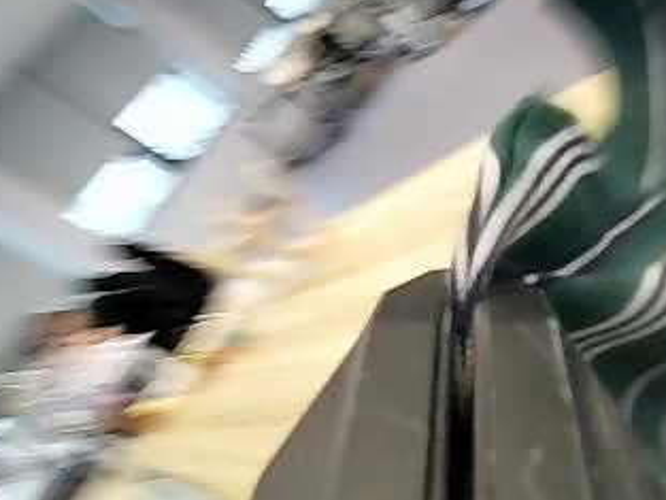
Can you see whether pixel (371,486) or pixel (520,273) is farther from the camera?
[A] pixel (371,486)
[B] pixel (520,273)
B
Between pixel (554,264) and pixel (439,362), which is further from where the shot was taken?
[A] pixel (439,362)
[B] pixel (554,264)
B
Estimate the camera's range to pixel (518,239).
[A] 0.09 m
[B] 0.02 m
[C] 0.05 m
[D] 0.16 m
A
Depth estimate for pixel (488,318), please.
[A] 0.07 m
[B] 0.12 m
A
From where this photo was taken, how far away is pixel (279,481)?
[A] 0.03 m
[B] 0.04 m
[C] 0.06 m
C
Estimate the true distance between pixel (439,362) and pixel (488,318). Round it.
0.01 m
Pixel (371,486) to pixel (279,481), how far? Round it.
0.01 m
